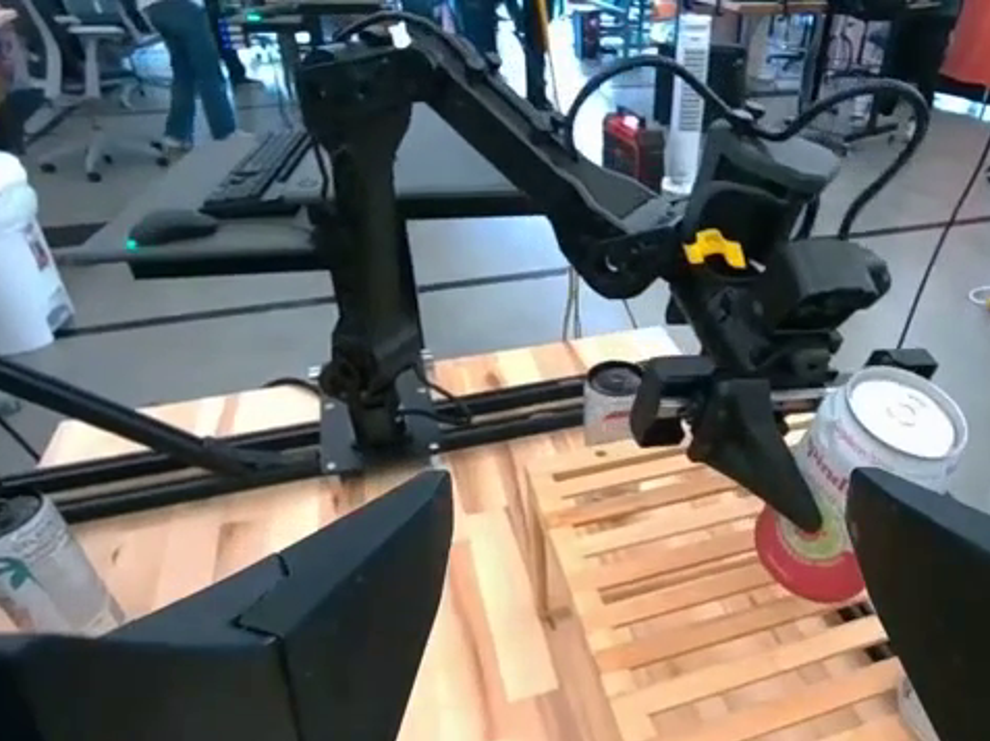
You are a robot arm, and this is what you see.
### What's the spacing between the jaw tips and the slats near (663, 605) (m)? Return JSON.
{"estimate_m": 0.306}

